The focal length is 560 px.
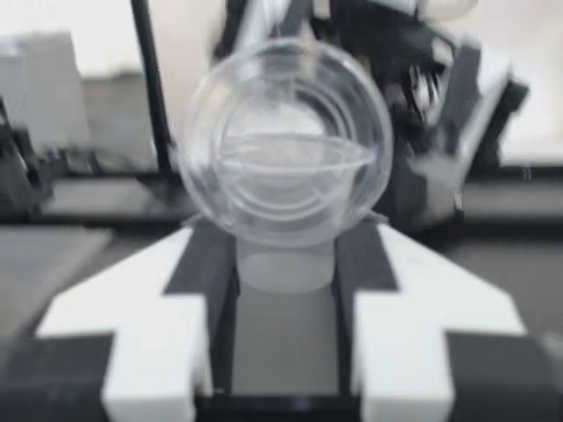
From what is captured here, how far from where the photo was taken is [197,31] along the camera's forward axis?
84.8cm

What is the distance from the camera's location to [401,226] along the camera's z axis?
23.48 inches

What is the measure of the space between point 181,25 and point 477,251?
0.55m

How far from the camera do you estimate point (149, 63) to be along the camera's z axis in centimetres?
79.0

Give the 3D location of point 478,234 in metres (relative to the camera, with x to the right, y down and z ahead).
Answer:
(0.220, 0.017, 0.619)

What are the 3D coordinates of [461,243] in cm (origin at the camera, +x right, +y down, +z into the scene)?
(19.5, 2.7, 59.9)

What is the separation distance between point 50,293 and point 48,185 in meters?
0.31

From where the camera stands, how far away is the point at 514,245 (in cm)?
58.9

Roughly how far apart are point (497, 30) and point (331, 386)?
62.8cm

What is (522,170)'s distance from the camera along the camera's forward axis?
74.6 cm

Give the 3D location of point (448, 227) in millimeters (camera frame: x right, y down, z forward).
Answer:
(187, 9, 620)

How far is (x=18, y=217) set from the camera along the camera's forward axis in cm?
75.1

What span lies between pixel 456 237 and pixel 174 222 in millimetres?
337

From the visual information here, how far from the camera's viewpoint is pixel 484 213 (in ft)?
2.08

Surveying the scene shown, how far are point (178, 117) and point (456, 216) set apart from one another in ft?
1.58

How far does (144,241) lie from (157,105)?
247mm

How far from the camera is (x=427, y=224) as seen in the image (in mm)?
606

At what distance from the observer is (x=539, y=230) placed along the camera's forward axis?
0.62 meters
